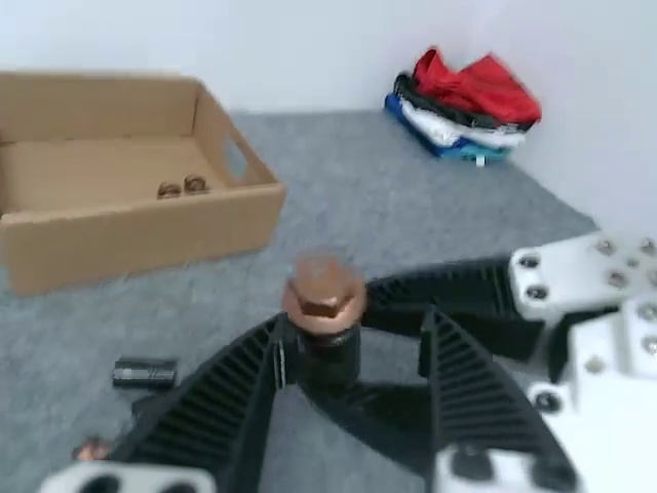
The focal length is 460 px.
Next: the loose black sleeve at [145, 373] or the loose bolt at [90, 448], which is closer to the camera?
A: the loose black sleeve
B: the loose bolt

B

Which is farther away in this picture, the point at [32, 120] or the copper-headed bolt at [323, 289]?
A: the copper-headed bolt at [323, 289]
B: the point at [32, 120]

B

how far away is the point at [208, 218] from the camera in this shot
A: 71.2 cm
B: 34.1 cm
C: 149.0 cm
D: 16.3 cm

B

